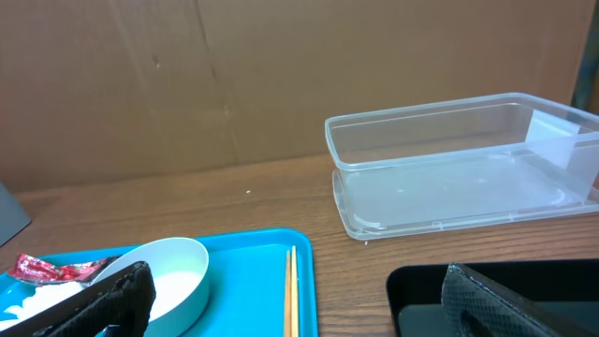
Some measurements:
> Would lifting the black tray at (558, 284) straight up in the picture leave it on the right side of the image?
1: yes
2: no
1
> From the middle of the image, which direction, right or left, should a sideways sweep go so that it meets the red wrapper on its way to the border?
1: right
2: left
2
